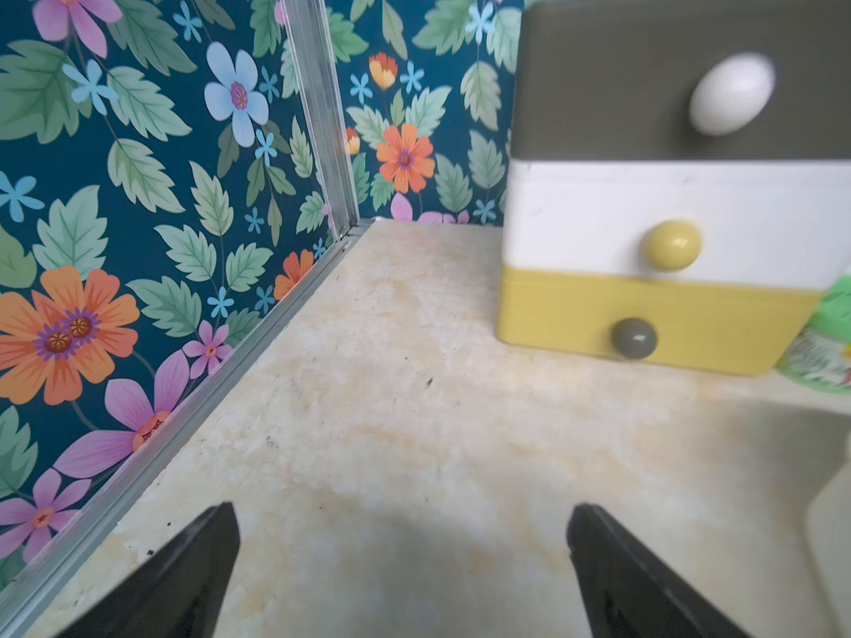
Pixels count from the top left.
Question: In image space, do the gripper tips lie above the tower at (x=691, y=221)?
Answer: no

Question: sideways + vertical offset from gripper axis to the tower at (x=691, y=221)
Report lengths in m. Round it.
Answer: 0.16 m to the right, 0.04 m up

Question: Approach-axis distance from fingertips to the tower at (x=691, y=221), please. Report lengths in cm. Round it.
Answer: 14 cm

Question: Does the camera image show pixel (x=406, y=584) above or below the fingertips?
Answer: below

